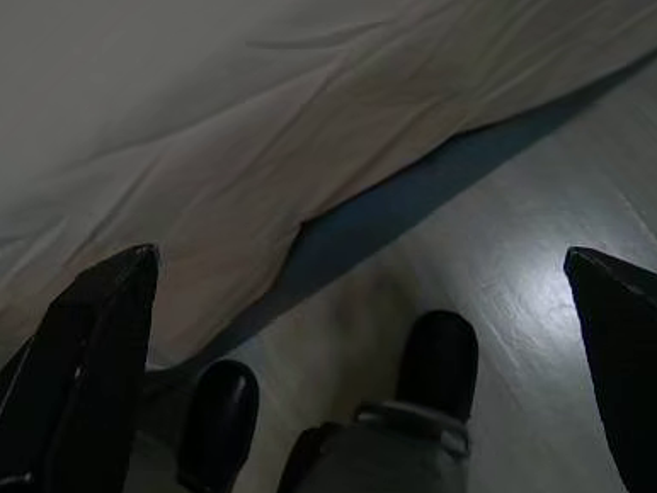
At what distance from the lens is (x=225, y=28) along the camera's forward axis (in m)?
0.267

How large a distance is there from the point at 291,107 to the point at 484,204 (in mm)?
403

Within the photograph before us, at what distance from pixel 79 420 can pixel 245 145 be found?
239 millimetres

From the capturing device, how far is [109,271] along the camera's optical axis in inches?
3.86

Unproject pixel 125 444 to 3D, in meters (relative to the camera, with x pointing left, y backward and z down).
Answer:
(0.027, -0.092, 0.026)

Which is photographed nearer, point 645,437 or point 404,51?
point 645,437

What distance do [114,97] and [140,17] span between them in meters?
0.033

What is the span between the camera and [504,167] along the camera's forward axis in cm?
66.4

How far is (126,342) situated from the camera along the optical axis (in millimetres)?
94

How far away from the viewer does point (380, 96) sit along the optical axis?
0.338 m

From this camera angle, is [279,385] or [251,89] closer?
[251,89]

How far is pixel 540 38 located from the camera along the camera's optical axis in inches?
15.22

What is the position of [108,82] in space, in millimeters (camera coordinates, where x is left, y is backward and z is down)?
(87, -265, -65)

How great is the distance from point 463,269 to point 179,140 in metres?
0.434

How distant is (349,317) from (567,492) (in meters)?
0.241

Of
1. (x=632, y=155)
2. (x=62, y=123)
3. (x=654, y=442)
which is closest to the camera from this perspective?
(x=654, y=442)

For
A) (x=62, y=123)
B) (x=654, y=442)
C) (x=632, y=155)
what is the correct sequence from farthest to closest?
(x=632, y=155), (x=62, y=123), (x=654, y=442)

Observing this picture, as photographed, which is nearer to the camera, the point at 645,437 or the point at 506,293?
the point at 645,437

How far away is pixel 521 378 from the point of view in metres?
0.644

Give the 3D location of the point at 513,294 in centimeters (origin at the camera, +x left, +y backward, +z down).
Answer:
(-17.1, -65.3, 4.4)

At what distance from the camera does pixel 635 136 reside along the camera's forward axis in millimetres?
641

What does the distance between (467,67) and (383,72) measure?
0.236 feet

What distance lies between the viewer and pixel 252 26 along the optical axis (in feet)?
0.883
